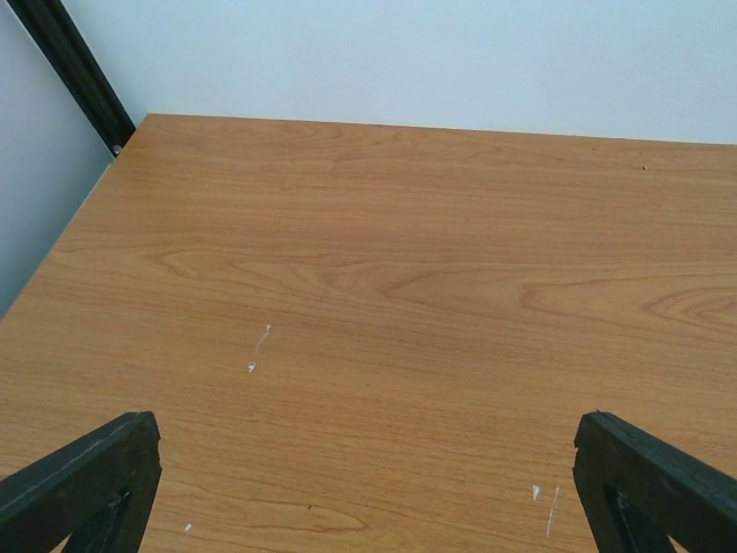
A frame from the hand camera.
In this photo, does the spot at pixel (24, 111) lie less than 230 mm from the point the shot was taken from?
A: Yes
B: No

B

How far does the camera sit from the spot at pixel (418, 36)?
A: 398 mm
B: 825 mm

A

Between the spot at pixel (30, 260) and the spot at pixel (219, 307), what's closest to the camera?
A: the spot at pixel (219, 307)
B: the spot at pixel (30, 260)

A

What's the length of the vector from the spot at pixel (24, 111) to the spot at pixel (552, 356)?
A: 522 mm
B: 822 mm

A

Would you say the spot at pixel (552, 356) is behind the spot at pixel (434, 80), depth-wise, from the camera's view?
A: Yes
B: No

B

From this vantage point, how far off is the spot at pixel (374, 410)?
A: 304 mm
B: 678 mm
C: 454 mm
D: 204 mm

A

